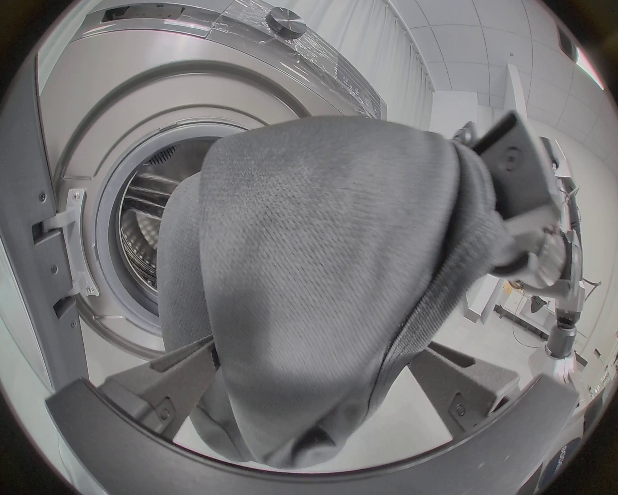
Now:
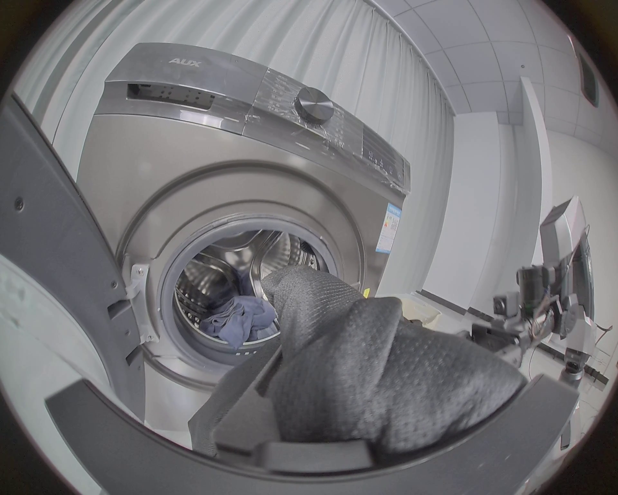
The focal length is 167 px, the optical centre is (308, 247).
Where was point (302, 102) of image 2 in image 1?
[274, 18]
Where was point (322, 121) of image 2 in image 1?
[294, 35]
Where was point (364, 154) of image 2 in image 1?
[338, 77]
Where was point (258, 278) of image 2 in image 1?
hidden
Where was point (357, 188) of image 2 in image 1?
[331, 109]
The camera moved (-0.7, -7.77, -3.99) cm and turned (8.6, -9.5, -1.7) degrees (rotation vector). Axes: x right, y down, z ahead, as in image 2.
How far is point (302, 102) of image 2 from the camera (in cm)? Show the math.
In image 1: (274, 18)
Lens distortion: too large to triangulate
Estimated depth ~ 17.6 cm
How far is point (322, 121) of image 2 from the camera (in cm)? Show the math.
In image 1: (294, 35)
Lens distortion: too large to triangulate
Estimated depth ~ 19.8 cm
